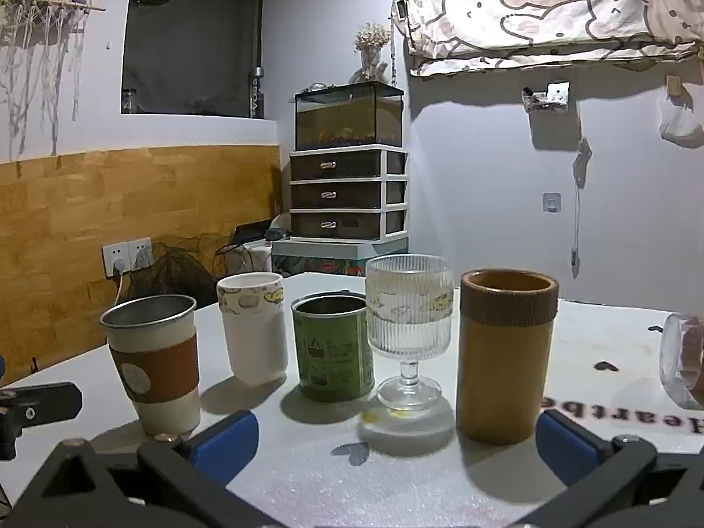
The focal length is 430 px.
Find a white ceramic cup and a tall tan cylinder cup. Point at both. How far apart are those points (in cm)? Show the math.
White ceramic cup: at (251, 305), depth ≈ 37.4 cm
Tall tan cylinder cup: at (508, 308), depth ≈ 28.0 cm
Offset in the image plane ≈ 20.6 cm
Depth offset = 37.4 − 28.0 = 9.4 cm
Total distance = √(offset in the image plane² + depth offset²) = √(20.6² + 9.4²) = 22.6 cm
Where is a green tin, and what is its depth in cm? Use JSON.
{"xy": [332, 337], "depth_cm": 36.3}
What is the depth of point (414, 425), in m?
0.341
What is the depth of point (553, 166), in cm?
116.8
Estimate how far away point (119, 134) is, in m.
0.965
